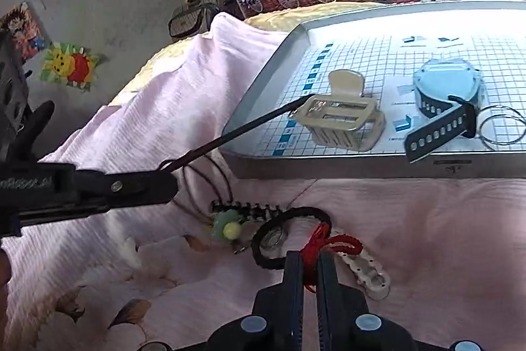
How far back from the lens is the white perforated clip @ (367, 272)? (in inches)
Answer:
Its depth is about 6.4 in.
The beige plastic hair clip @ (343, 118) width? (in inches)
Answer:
Something like 2.3 in.
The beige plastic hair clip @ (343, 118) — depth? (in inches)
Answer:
Roughly 9.5 in from the viewpoint.
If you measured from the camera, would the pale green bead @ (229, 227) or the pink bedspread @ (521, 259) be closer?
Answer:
The pink bedspread is in front.
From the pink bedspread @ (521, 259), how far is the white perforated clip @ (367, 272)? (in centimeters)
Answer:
Looks like 8.4 cm.
